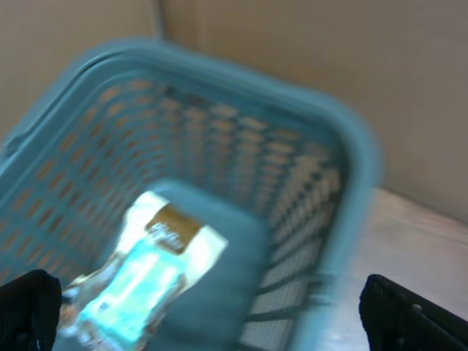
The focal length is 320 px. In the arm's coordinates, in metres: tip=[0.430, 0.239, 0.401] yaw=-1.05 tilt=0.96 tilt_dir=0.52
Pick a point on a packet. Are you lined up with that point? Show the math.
Packet: at (118, 298)
Where the gripper would land if lowered vertically: (207, 336)
Gap right in the picture ≈ -0.113 m
Gap up in the picture ≈ 0.040 m
Picture right, in the arm's axes = (cos(yaw), sin(yaw)) = (cos(-1.05), sin(-1.05)) = (0.498, -0.867)
Picture up, in the arm's axes = (-sin(yaw), cos(yaw)) = (0.867, 0.498)
Move = gap right × picture right + gap up × picture up = -0.113 × (0.498, -0.867) + 0.040 × (0.867, 0.498) = (-0.022, 0.118) m
Goal = tip + move = (0.430, 0.239) + (-0.022, 0.118) = (0.408, 0.357) m
Length of the move = √((-0.022)² + 0.118²) = 0.120 m
Lined up (within 0.02 m)? 0.120 ≥ 0.02, so no
